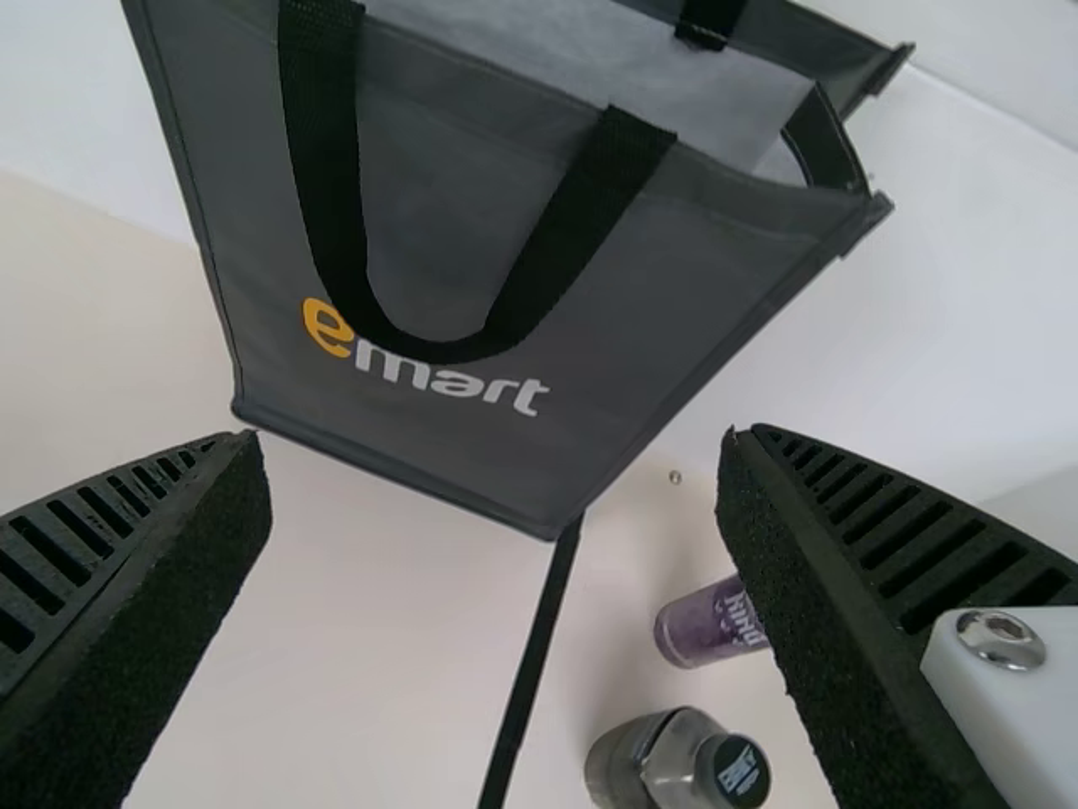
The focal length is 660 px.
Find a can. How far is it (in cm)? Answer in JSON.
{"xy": [708, 626], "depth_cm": 49.1}
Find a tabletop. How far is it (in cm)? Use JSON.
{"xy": [371, 641], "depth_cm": 49.4}
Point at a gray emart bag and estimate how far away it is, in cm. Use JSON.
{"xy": [455, 253], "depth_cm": 29.3}
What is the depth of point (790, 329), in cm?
47.9
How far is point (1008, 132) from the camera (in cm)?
33.7
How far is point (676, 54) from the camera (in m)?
0.326
